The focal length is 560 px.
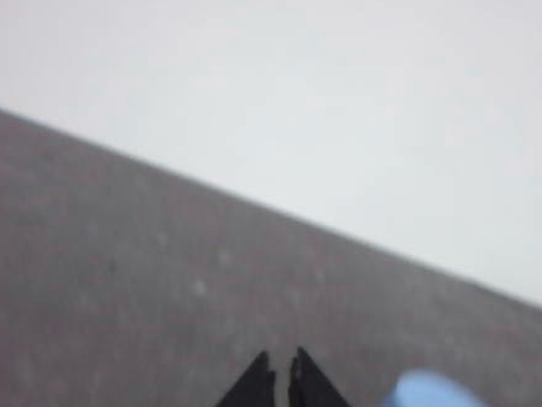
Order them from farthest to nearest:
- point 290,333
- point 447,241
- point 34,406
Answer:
point 447,241 > point 290,333 > point 34,406

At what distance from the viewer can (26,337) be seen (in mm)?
369

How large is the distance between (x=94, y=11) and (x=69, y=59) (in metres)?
0.067

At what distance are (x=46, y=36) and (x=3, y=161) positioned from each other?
0.609 feet

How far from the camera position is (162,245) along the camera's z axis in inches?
21.98

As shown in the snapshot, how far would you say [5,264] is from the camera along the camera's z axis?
43.4cm

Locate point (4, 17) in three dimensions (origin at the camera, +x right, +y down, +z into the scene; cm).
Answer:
(-31.6, -22.0, 69.1)

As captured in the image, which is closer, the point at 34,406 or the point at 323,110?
the point at 34,406

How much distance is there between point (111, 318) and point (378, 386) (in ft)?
0.742

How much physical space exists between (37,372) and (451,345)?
1.384ft

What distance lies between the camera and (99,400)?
0.341 metres

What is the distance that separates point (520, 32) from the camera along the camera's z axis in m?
0.683

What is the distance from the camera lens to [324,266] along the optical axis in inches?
26.00

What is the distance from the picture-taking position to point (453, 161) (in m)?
0.740

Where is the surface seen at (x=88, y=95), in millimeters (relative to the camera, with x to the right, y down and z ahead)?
(-229, -134, 721)

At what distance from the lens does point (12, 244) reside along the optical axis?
1.520 ft

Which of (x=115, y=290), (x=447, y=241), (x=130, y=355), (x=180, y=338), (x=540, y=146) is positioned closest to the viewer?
(x=130, y=355)

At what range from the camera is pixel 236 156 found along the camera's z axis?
74.3cm

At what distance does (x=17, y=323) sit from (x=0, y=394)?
6.7 cm

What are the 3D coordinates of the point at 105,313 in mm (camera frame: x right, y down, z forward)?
(-124, 83, 421)

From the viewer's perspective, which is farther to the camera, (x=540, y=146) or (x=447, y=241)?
(x=447, y=241)

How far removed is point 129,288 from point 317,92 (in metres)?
0.370

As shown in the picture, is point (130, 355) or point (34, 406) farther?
point (130, 355)
